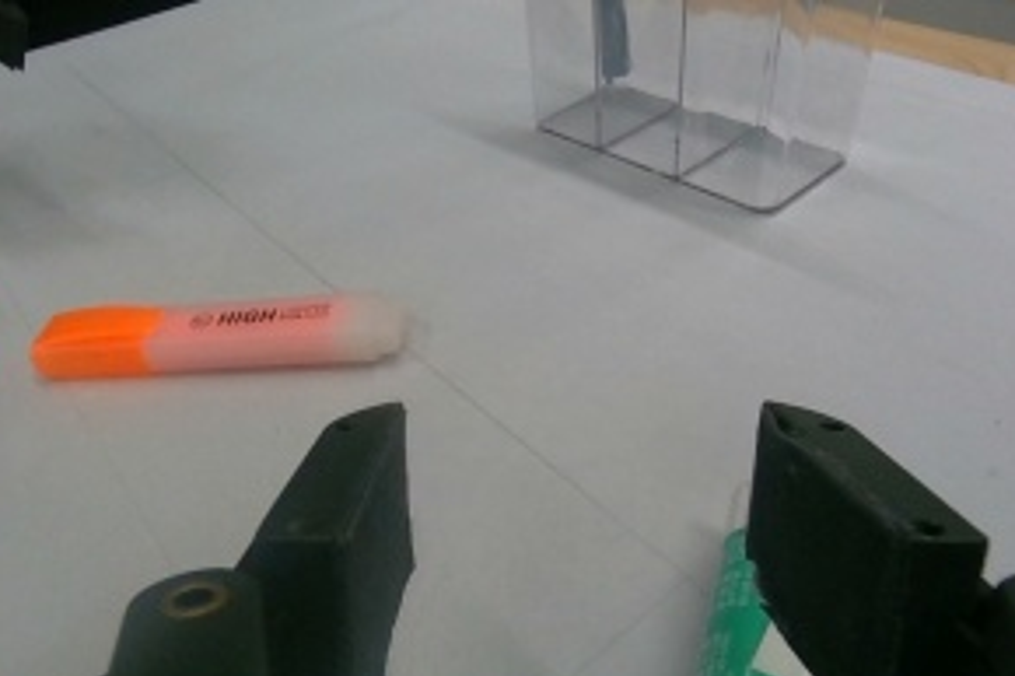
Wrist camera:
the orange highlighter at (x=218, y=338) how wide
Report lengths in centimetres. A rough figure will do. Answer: 2 cm
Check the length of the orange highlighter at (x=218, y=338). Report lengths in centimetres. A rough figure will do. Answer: 12 cm
